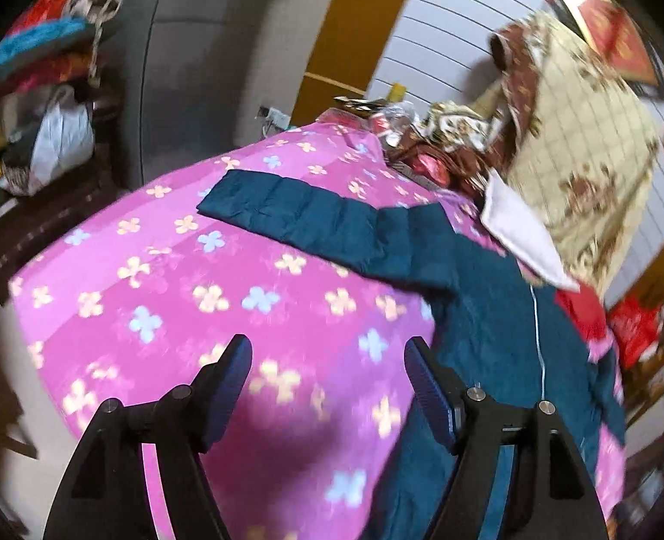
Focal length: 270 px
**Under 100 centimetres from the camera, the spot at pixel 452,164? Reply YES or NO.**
YES

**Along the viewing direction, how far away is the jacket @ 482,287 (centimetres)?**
39.0 centimetres

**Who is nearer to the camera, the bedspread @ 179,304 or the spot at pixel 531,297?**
the bedspread @ 179,304

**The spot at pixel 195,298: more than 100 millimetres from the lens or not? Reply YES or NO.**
YES

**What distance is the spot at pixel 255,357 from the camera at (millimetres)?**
248 millimetres

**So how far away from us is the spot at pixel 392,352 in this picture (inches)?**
12.0 inches

